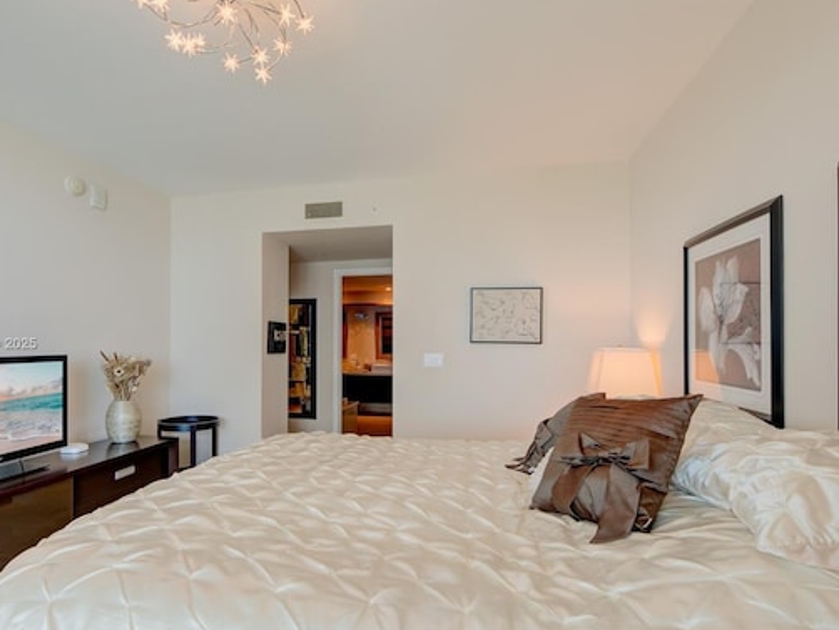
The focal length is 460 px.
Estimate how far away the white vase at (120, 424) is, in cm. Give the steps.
Opposite edges: (123, 399), (123, 444)
Actual size ≈ 31.4 cm
Size in the image = 444 - 399 = 45 px
Distance = focal length * actual size / size in the image = 460 * 31.4 / 45 = 321.0 cm
